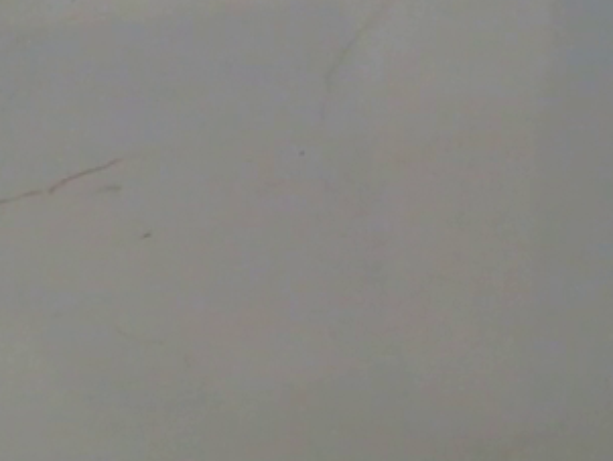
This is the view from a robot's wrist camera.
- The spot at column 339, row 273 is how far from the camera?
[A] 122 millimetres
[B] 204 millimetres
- [B]
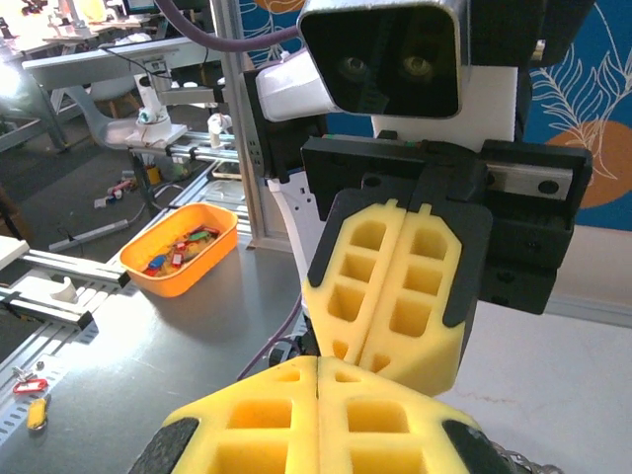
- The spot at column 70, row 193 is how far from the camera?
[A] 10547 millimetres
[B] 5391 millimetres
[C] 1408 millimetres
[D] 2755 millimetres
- [D]
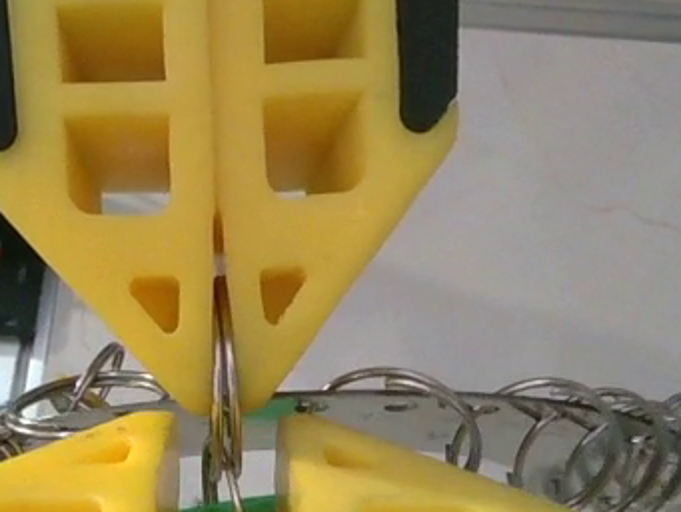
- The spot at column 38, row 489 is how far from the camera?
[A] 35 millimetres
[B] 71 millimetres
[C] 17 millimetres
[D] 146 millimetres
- [B]
